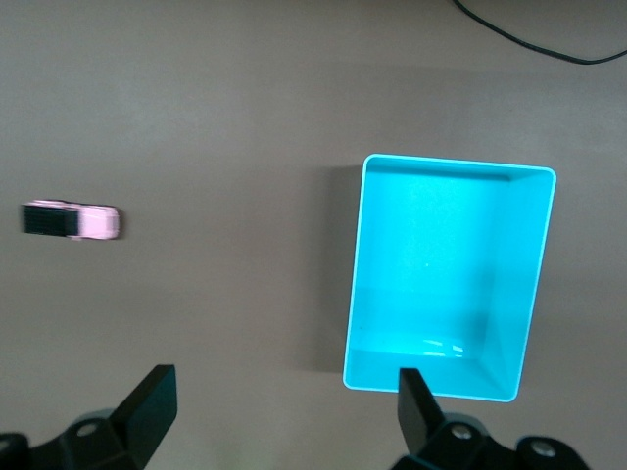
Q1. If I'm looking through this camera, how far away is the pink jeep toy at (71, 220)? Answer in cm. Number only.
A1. 54.6

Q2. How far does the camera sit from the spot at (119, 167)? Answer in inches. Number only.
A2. 22.0

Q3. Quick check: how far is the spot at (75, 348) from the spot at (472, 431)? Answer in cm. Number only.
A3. 67.5

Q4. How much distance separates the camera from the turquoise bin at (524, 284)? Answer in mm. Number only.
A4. 491

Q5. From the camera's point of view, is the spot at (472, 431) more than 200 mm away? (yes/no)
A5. No.

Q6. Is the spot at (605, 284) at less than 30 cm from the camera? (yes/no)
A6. No.

